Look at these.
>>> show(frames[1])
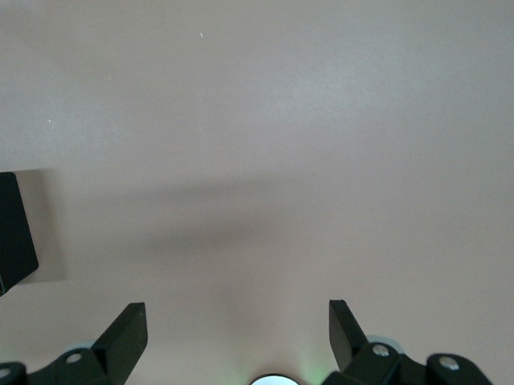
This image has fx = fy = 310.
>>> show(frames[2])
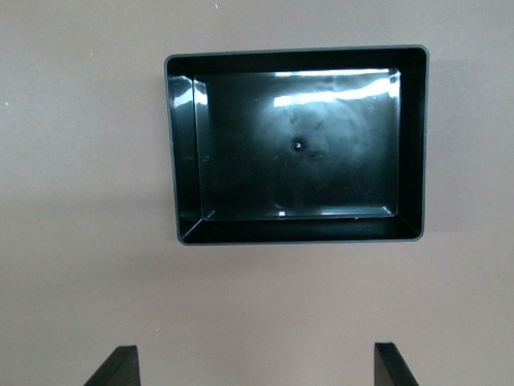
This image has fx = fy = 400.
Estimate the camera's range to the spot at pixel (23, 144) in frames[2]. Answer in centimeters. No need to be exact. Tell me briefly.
65 cm or so.
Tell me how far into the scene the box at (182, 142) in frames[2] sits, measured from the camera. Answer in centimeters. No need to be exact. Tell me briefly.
Estimated at 55 cm.
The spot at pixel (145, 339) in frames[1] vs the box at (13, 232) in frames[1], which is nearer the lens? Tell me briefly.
The spot at pixel (145, 339) in frames[1], it seems.
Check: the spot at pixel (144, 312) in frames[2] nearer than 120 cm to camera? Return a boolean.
True
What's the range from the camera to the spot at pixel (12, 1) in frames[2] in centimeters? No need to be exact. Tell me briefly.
61 cm from the camera.
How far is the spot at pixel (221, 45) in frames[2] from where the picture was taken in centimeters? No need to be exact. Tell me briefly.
Estimated at 59 cm.
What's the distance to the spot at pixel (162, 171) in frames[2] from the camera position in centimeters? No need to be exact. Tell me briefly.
Maybe 63 cm.
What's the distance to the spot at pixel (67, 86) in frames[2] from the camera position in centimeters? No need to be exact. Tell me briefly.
Somewhere near 62 cm.
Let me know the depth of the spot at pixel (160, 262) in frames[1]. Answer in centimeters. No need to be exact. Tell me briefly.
Close to 68 cm.
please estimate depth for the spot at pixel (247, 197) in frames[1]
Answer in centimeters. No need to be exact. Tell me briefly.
63 cm, roughly.
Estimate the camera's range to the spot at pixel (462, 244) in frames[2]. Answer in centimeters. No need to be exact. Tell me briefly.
Looks like 59 cm.
